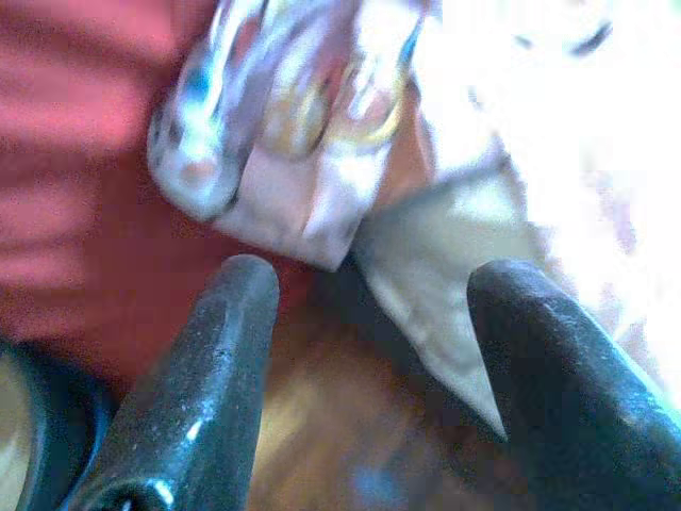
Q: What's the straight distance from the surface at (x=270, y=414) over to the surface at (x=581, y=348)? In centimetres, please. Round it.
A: 67 cm
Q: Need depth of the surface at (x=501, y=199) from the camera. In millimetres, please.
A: 332 mm
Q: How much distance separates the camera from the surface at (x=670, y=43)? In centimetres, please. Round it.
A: 32 cm
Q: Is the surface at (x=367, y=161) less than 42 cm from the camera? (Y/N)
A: Y
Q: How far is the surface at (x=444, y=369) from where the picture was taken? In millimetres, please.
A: 508 mm
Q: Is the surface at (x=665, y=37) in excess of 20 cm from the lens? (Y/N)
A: Y
